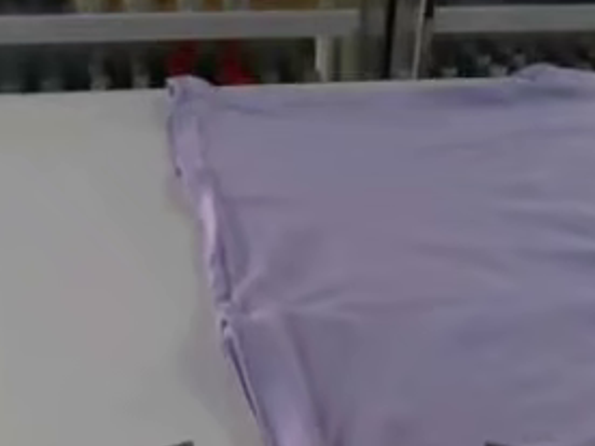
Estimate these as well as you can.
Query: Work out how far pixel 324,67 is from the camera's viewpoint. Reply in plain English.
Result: Looking through the camera, pixel 324,67 is about 146.8cm away.
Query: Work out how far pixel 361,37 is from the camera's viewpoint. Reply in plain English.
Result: Looking through the camera, pixel 361,37 is about 114.6cm away.
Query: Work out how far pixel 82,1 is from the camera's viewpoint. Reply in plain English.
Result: Looking through the camera, pixel 82,1 is about 105.3cm away.
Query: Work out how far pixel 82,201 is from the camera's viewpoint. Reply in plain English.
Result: Looking through the camera, pixel 82,201 is about 42.7cm away.
